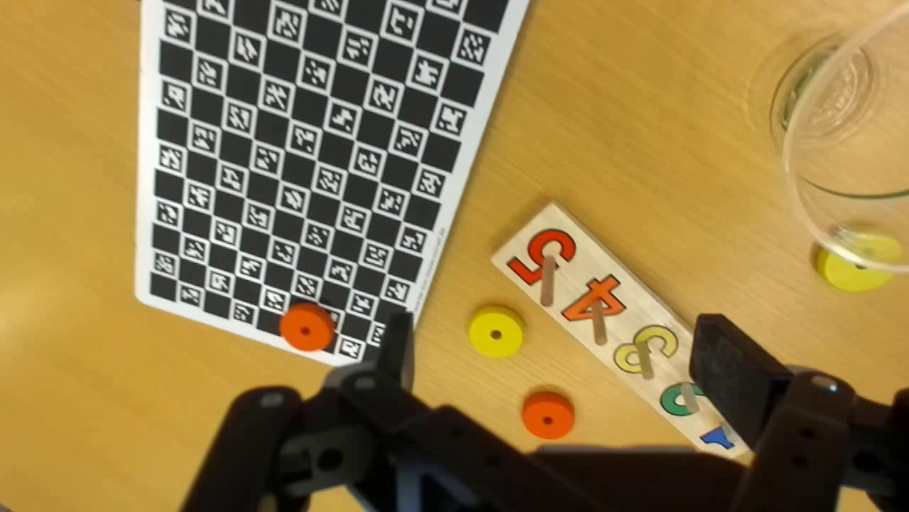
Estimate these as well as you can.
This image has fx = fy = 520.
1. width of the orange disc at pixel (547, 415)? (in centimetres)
3.7 cm
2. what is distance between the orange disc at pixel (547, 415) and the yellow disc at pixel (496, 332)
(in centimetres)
7.3 cm
